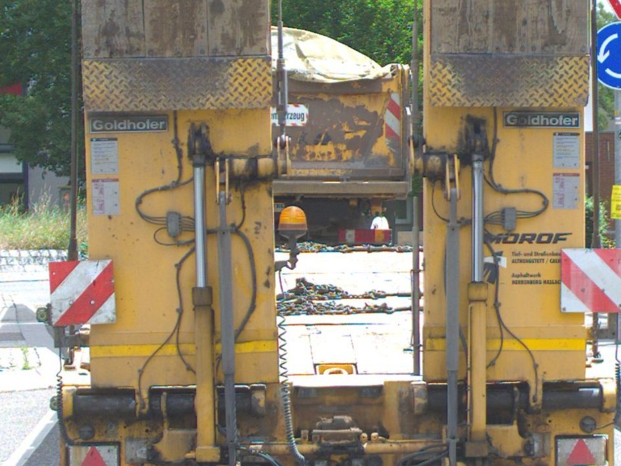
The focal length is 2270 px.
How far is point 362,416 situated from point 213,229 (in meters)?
1.15

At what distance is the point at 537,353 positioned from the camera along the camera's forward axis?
32.8ft

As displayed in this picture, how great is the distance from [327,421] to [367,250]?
812cm

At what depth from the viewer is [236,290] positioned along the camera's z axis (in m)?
9.89

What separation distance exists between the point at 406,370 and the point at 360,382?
0.26 metres

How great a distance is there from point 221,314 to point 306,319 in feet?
8.13

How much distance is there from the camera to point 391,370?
34.6 ft

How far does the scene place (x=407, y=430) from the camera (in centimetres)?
1024

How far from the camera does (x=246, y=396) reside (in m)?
9.89

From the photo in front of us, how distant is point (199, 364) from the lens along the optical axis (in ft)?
32.7

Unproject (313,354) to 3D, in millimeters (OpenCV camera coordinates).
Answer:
(12, 574, 10759)

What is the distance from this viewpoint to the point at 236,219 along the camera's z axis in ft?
32.3

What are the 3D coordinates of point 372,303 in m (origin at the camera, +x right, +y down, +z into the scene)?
(0.38, 0.43, 14.04)

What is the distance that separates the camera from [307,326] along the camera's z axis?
12093 mm

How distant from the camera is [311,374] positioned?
10294mm

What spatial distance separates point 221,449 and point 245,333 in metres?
0.51

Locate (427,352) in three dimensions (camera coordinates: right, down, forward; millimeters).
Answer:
(563, 568, 10873)

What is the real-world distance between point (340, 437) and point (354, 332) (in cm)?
157
